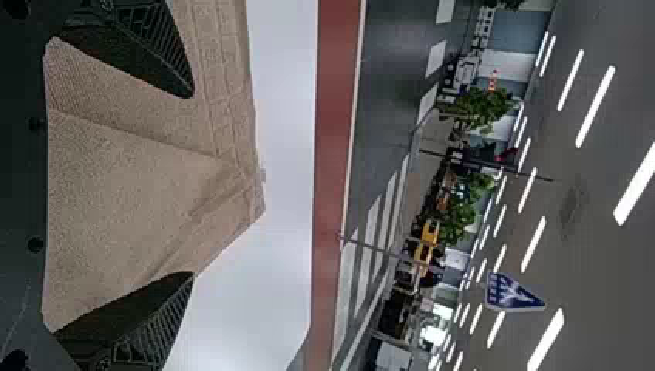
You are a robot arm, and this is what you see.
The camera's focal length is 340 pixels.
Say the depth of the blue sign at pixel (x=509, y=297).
298.4 centimeters.

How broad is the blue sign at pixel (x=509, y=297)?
42.9 centimeters.

